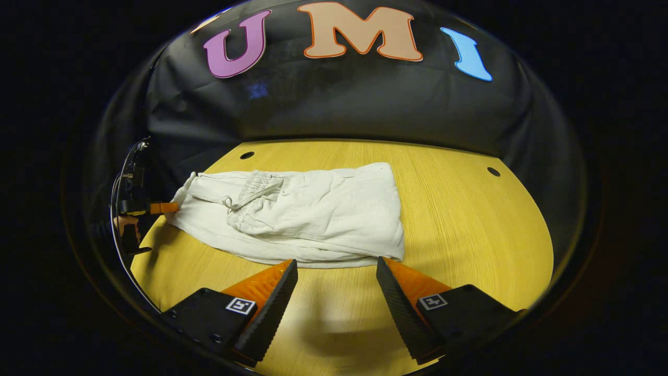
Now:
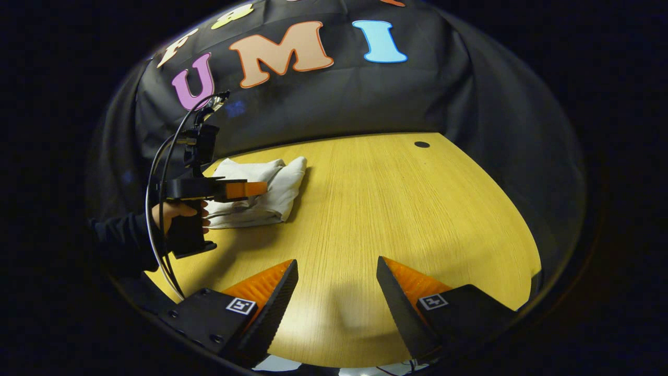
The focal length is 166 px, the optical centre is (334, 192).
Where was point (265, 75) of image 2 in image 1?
[340, 48]
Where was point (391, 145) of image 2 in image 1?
[468, 167]
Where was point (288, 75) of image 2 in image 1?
[368, 57]
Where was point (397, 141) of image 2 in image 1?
[471, 162]
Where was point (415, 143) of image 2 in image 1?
[488, 168]
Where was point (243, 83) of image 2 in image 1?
[308, 51]
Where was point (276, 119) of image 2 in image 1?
[340, 105]
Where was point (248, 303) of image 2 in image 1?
on the gripper
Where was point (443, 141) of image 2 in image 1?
[509, 172]
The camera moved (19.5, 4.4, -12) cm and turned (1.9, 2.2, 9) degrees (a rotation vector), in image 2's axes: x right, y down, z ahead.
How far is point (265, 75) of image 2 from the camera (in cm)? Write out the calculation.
Match in image 1: (340, 48)
Lens distortion: too large to triangulate
Estimated depth ≈ 45.9 cm
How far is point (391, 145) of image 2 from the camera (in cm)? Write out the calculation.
Match in image 1: (468, 167)
Lens distortion: too large to triangulate
Estimated depth ≈ 53.8 cm
